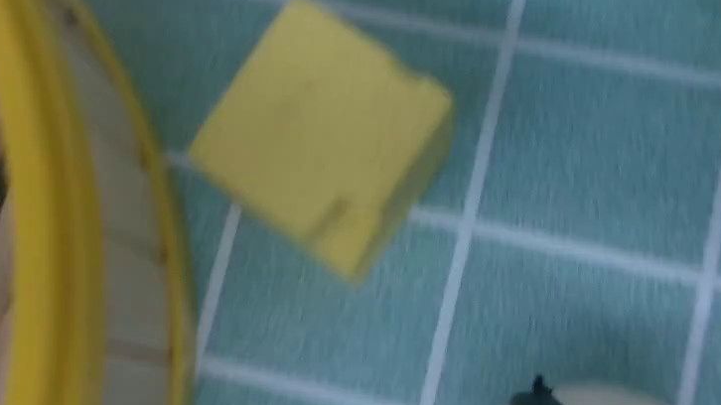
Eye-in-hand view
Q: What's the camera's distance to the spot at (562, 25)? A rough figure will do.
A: 8in.
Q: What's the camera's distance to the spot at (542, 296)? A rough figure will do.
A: 7in.
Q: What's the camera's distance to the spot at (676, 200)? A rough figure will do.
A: 7in.
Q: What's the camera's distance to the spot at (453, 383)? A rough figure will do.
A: 7in.
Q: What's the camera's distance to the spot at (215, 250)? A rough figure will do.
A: 8in.
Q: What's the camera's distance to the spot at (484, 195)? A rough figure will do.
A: 7in.
